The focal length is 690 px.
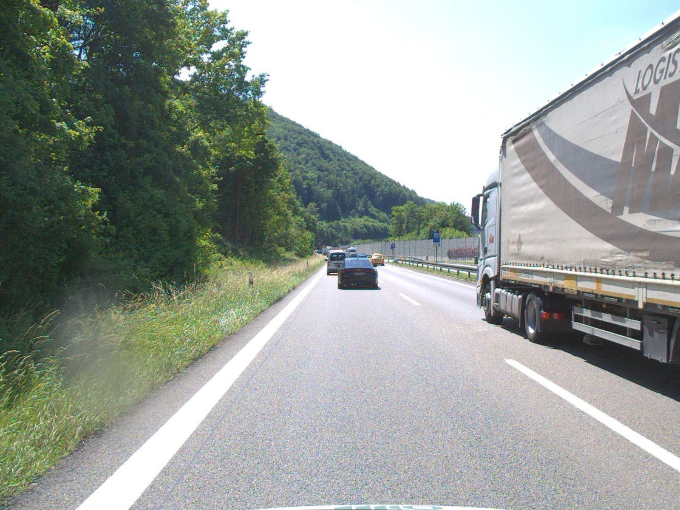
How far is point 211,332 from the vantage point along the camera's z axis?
11.6 metres

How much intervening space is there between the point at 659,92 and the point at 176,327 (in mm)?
7232

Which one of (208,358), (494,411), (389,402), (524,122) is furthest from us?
(524,122)

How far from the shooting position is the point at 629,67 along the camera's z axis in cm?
844

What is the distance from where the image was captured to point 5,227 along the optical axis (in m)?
10.8

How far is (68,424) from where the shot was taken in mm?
5483

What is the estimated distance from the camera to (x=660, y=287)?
7.64 m

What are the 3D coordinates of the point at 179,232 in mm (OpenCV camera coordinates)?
(-5636, -745, 24193)

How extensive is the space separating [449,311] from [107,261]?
31.3 ft

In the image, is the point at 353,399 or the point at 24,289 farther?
the point at 24,289

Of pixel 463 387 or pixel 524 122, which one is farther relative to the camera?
pixel 524 122

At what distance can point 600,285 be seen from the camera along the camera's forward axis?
30.7 ft

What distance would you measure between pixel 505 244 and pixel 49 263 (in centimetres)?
939

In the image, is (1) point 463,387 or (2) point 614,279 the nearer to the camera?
(1) point 463,387

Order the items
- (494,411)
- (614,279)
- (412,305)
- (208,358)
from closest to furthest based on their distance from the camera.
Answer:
1. (494,411)
2. (614,279)
3. (208,358)
4. (412,305)

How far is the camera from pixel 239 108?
66.7 meters

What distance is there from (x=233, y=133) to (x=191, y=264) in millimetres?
44512

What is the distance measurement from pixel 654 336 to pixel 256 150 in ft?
224

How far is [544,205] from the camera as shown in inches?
463

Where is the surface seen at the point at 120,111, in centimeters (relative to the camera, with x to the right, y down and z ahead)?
(-771, -482, 2421)

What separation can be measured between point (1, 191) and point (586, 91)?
29.9 ft

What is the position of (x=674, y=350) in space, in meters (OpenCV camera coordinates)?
(3.64, 0.99, 7.42)

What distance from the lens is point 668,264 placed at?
7.45m
